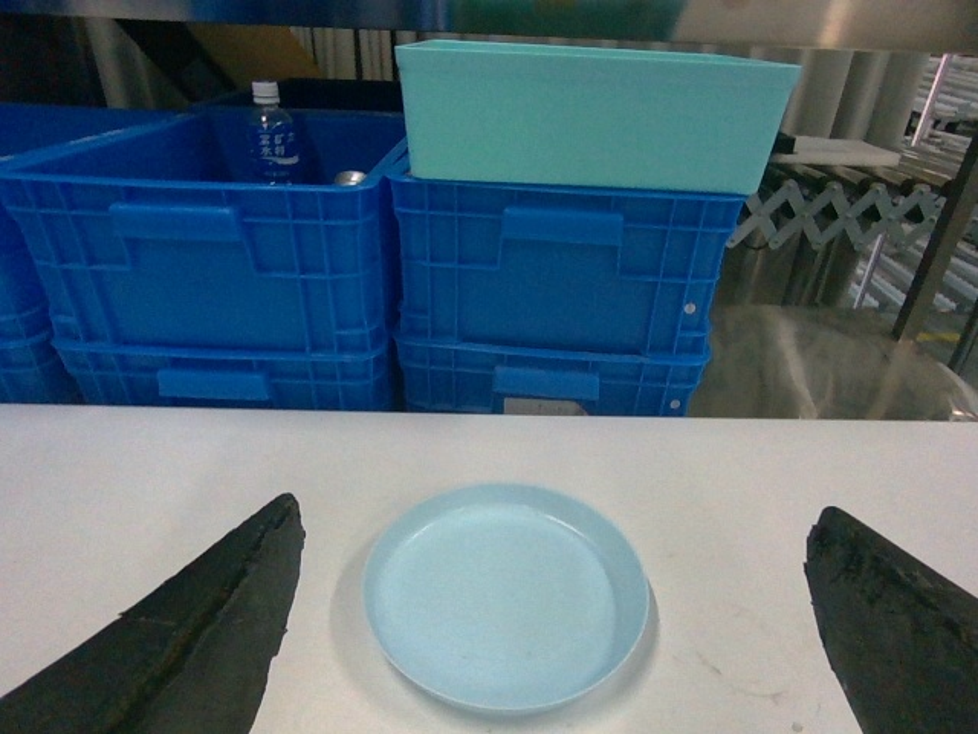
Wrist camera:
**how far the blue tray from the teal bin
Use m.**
0.375 metres.

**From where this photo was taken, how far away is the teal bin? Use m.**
0.489 metres.

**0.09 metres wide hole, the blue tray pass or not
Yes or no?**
No.

